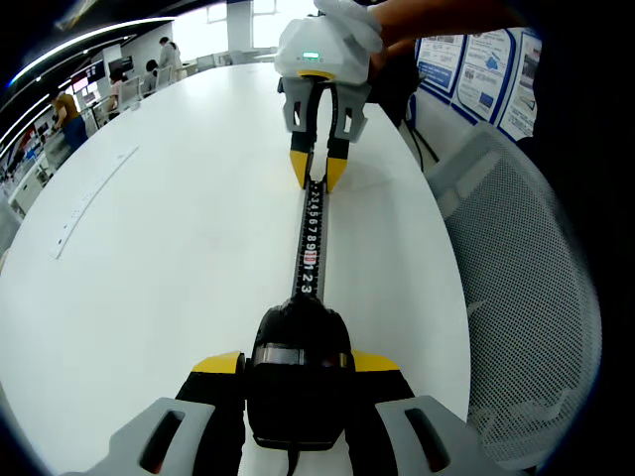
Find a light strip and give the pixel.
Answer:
(92,34)

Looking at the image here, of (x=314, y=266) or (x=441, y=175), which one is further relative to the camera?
(x=441, y=175)

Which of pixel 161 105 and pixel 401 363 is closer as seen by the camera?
pixel 401 363

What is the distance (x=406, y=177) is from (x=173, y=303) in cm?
34.8

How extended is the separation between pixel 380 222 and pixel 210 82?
3.419ft

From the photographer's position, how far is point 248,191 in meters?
0.245

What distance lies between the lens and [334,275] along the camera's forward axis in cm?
19.1

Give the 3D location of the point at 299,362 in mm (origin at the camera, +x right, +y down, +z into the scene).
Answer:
(-3, 43, 74)

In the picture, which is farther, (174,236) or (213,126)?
(213,126)

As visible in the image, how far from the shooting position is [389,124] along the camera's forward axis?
1.346 feet

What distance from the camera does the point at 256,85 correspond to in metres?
0.577

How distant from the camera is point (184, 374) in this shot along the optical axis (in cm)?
13.1

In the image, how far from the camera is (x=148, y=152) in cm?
31.5

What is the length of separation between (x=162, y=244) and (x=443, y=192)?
409 mm

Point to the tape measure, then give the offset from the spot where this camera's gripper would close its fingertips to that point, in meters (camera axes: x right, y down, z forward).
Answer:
(298,366), offset (-0.007, -0.014, -0.042)

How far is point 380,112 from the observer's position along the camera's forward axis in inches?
18.02

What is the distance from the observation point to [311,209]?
0.712 feet

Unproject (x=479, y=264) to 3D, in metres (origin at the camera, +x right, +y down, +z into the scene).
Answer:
(0.215, 0.016, 0.195)

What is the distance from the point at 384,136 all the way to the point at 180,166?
1.273ft
